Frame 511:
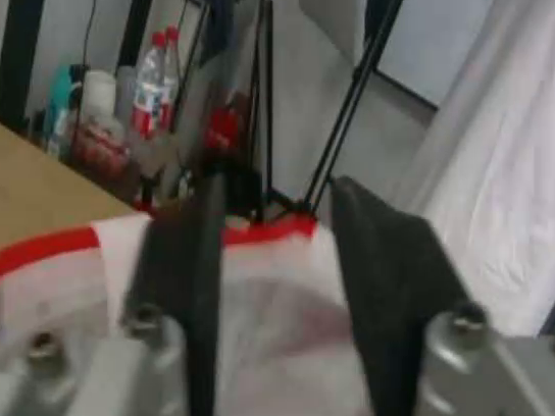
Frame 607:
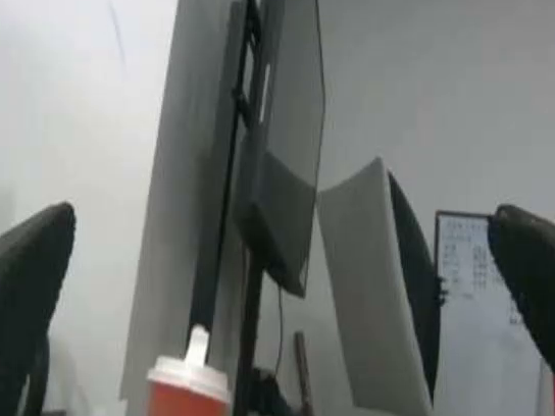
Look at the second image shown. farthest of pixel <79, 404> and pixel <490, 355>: Pixel <490, 355>
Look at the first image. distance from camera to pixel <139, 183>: 104cm
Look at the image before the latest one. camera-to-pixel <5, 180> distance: 65cm
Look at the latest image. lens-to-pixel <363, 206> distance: 181cm
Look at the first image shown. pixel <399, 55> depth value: 235cm
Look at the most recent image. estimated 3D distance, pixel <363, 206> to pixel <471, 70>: 164cm
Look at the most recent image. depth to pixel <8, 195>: 97cm
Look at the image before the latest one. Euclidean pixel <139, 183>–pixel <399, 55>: 164cm
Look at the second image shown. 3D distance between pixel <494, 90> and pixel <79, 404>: 281cm
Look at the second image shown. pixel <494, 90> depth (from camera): 302cm
